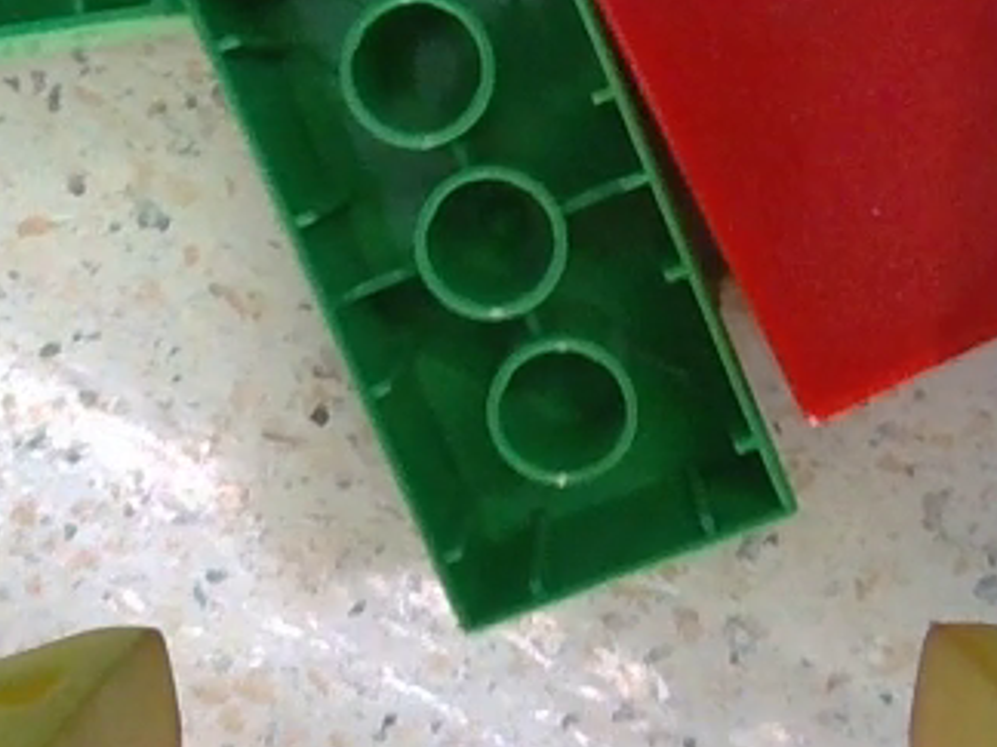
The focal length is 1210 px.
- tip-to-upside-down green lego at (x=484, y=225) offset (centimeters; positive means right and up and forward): [-0.5, +2.6, +3.0]
